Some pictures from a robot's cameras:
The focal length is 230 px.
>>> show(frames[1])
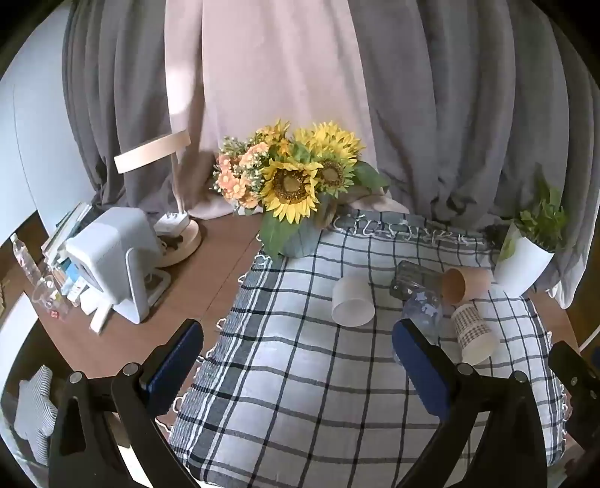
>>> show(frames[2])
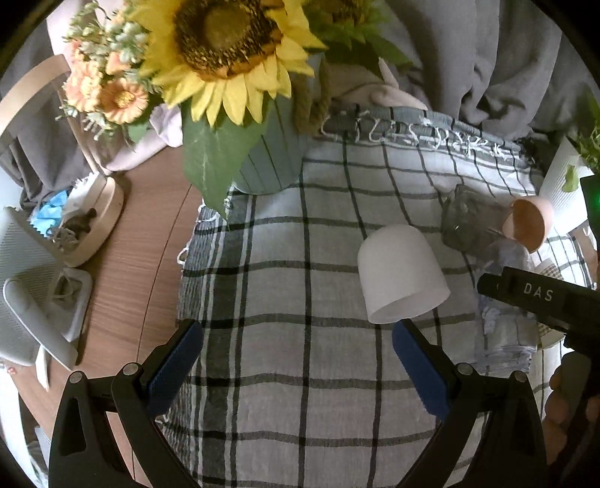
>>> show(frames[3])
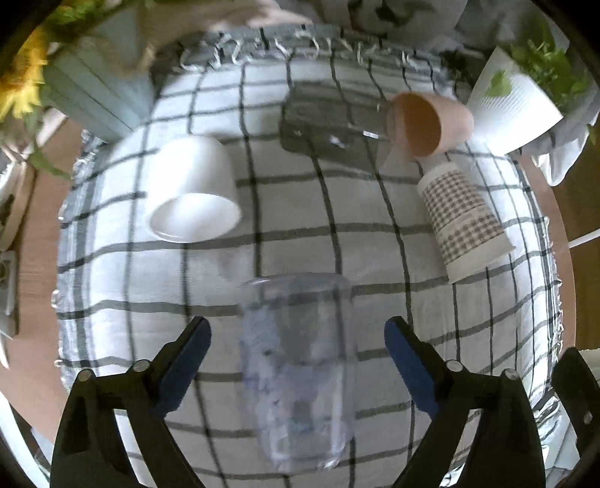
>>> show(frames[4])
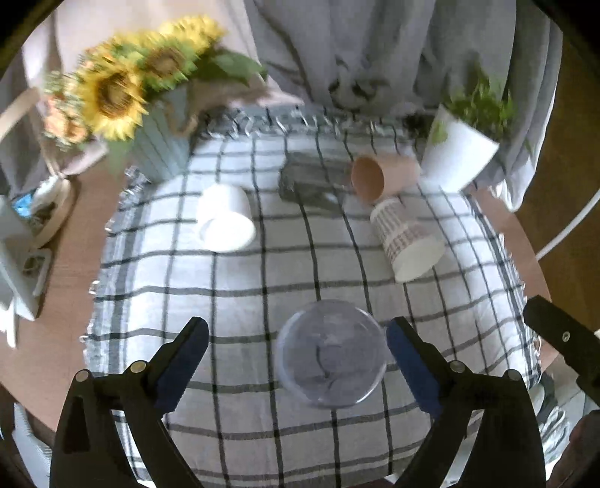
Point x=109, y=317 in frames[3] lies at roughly 15.2 centimeters from the camera.
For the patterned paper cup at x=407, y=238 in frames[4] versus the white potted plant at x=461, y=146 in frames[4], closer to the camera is the patterned paper cup.
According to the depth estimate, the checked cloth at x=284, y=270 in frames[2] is 21.8 centimeters from the camera.
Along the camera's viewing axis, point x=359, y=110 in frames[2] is 29.7 centimeters out.
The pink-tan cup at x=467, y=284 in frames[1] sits 33.3 centimeters from the camera.
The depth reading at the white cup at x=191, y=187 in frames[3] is 11.9 centimeters.
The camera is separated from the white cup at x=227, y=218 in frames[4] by 23.5 centimeters.
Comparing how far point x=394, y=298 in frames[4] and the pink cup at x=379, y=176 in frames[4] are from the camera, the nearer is point x=394, y=298 in frames[4].
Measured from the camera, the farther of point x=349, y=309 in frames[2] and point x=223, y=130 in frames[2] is point x=349, y=309 in frames[2].
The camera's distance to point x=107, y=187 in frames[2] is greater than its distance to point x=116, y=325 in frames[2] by 8.1 centimeters.
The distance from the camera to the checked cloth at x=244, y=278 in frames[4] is 26.1 centimeters.
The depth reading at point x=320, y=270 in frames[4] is 27.6 centimeters.
